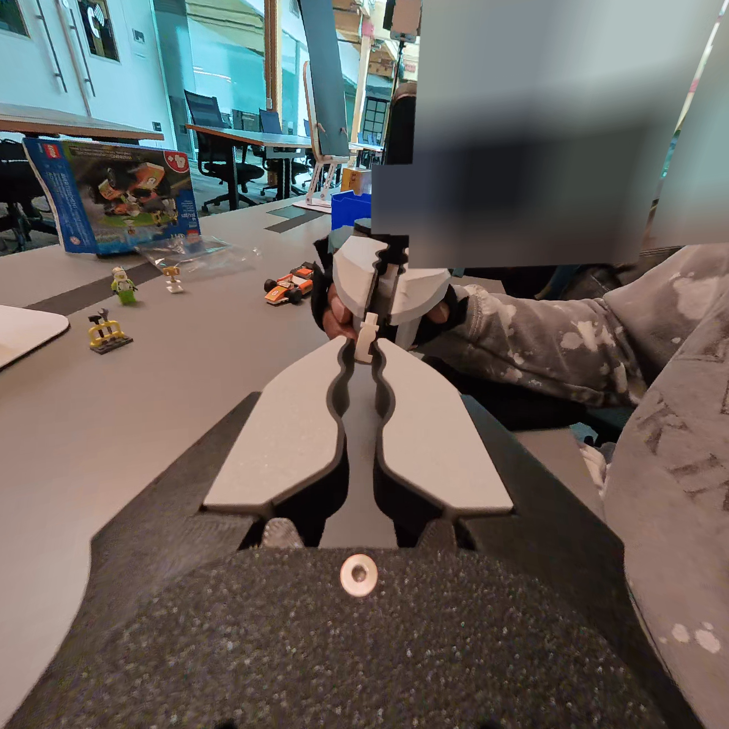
Question: Estimate how far from the lens the point at x=261, y=236 is.
Answer: 0.707 m

Question: Compared with the point at x=250, y=409, is the point at x=29, y=406 closer to the camera? Write 1 for yes and 0 for no.
Answer: 0

Question: Find the real distance, not the image one, between the point at x=16, y=145 and the point at x=128, y=80.
Answer: 4.725 m

